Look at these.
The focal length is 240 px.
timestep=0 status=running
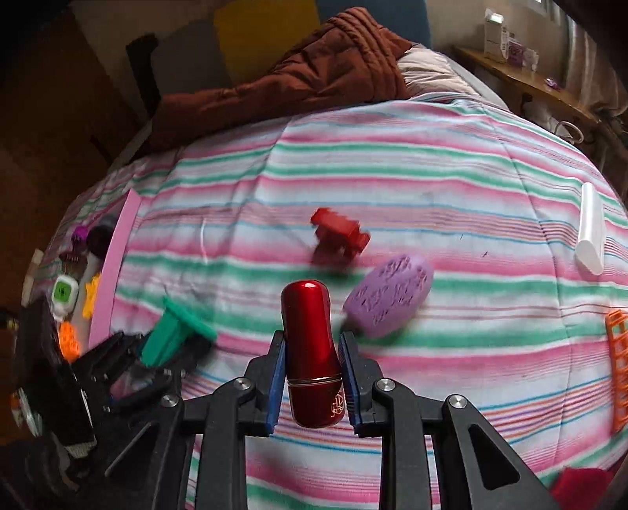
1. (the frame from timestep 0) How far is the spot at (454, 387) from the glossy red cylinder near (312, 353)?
About 11.4 cm
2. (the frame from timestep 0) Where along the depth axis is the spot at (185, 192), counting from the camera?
About 29.4 cm
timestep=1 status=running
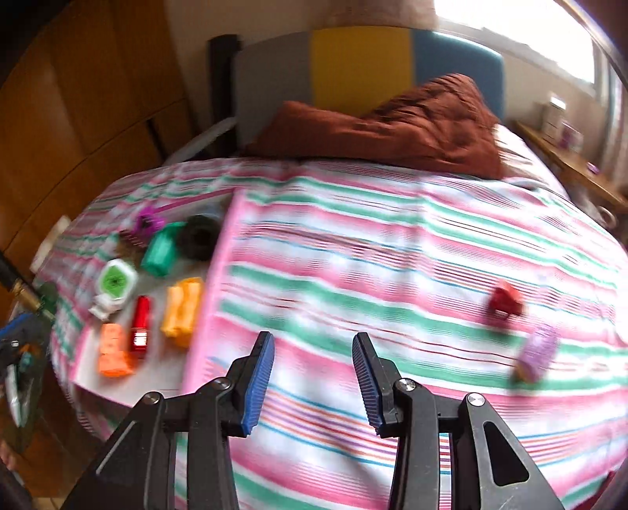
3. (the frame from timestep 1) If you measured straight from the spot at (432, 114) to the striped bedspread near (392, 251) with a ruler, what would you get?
About 36.2 cm
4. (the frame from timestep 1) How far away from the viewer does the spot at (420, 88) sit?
About 43.9 cm
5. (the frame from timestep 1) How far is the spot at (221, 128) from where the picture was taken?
About 83.9 cm
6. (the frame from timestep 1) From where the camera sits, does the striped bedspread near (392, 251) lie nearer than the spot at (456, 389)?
No
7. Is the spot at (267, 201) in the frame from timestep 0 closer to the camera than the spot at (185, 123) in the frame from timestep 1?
Yes
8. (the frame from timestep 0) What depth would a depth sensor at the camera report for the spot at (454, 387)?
About 13.4 cm
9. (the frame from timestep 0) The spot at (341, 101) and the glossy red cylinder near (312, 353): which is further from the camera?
The spot at (341, 101)
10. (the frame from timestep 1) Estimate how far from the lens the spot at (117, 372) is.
About 17.4 cm
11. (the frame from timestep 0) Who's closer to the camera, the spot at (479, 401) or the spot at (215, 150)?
The spot at (479, 401)
